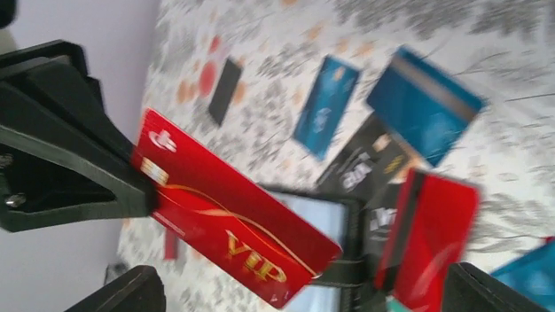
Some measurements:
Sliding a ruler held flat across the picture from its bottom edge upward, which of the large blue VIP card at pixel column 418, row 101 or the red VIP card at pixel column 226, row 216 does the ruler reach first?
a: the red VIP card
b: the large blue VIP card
a
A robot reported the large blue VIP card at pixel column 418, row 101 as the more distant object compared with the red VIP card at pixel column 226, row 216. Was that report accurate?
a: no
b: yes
b
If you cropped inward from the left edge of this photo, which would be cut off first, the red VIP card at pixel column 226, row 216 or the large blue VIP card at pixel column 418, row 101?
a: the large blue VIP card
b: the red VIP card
b
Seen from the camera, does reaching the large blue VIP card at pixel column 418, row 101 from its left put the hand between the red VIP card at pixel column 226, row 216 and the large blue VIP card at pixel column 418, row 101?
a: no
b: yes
b
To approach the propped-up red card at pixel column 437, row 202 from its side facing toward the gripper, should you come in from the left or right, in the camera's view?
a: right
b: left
b
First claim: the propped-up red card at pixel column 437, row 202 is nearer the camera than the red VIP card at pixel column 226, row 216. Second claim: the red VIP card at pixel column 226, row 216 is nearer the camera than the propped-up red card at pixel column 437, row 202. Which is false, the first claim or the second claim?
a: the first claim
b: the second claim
a
